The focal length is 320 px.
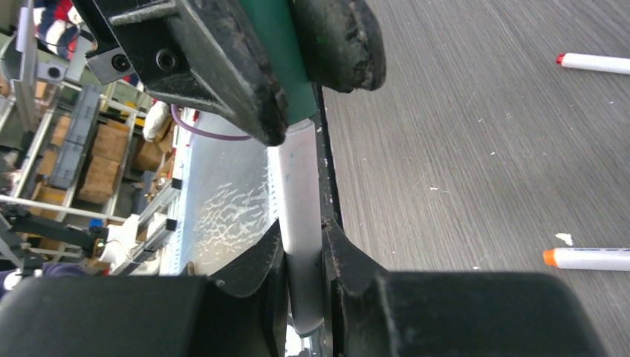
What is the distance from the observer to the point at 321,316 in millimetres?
114

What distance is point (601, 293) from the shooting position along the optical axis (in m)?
0.193

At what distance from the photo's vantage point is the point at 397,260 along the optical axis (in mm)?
305

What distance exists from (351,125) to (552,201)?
23.7 cm

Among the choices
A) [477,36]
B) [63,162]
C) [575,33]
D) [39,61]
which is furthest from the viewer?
[63,162]

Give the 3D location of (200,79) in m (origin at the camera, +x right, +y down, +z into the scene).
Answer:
(-0.030, -0.028, 0.087)

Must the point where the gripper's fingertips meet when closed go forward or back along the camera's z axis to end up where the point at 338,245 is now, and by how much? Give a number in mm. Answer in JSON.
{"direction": "back", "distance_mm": 46}

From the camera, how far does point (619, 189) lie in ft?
0.656

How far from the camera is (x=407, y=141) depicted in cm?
33.5

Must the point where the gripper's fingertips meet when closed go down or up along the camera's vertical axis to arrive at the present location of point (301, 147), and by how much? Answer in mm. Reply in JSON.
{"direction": "up", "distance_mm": 27}

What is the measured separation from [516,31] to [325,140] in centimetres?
24.1

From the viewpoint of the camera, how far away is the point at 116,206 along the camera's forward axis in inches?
145.17

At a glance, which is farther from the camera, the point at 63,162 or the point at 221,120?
the point at 63,162

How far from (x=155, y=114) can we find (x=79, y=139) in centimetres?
88.2

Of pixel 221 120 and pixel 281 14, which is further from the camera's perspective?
pixel 221 120

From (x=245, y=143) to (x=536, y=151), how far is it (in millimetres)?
481

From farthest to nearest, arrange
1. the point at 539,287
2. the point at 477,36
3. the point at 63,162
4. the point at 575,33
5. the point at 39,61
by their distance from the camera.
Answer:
the point at 63,162, the point at 39,61, the point at 477,36, the point at 575,33, the point at 539,287

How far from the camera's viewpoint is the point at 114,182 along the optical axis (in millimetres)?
3570

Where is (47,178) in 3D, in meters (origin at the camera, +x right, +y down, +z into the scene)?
(-2.588, -0.035, 3.124)

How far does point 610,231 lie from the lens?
19.8 cm

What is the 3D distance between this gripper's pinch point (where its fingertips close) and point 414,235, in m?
0.183

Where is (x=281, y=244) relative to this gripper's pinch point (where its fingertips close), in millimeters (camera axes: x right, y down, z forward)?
(-7, 2, -43)

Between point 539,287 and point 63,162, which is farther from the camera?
point 63,162

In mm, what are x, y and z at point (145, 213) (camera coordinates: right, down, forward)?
(-483, 92, 935)

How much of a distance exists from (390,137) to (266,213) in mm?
230

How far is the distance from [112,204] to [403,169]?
397.2 cm

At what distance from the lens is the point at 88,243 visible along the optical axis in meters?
0.929
